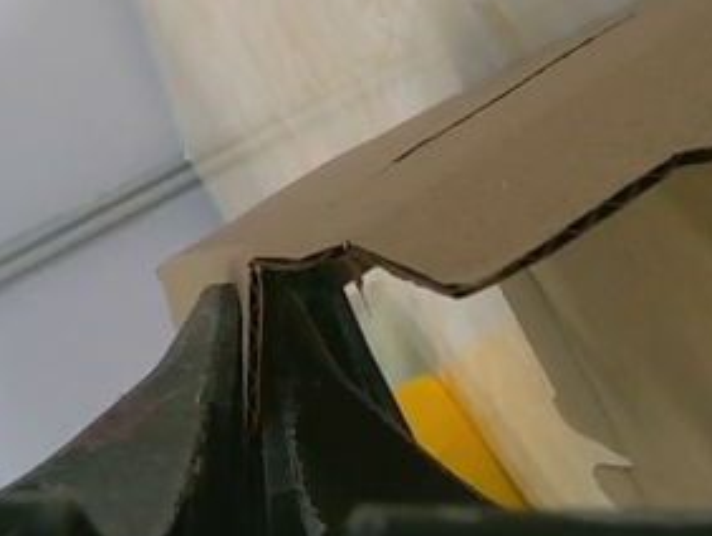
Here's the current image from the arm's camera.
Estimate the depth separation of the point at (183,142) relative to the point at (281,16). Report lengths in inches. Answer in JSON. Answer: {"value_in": 23.6}
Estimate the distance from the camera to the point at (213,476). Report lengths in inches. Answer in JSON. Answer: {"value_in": 3.3}
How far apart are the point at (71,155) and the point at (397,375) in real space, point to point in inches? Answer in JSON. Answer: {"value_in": 19.4}
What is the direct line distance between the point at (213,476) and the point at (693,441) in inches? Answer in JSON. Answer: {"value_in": 6.8}
